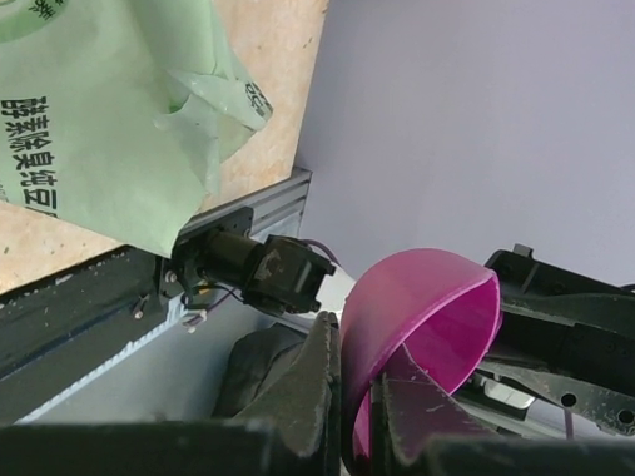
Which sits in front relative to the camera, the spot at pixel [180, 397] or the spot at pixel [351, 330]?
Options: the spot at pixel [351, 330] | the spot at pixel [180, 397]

the spot at pixel [351, 330]

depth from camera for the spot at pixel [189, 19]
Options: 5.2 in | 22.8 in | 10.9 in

5.2 in

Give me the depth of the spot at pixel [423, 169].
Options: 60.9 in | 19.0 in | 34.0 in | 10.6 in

34.0 in

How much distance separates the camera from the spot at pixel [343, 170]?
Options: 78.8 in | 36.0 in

36.0 in

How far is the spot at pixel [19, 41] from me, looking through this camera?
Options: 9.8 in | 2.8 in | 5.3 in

5.3 in

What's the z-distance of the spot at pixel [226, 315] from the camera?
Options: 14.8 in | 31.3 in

31.3 in

